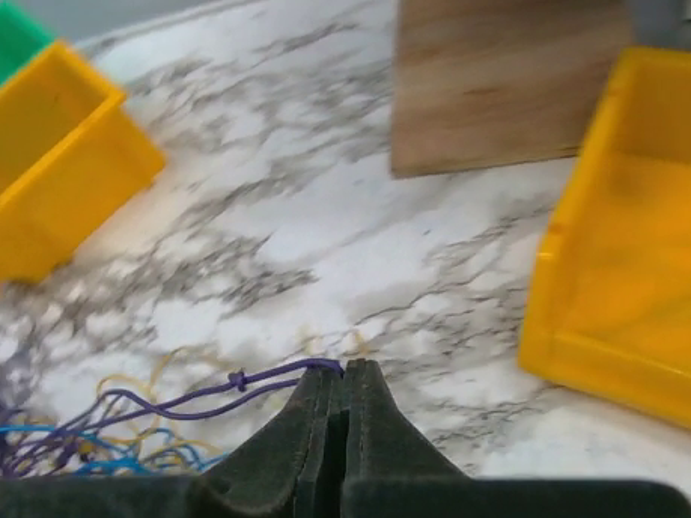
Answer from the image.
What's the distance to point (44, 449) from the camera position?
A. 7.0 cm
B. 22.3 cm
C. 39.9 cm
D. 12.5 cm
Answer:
C
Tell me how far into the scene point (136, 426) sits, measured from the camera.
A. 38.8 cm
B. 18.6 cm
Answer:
A
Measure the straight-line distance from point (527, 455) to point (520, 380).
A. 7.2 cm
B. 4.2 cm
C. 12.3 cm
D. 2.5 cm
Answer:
B
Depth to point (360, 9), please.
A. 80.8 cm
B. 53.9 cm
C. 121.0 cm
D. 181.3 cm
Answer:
B
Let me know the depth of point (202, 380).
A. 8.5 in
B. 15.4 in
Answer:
B
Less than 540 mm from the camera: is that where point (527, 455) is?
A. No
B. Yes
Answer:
B
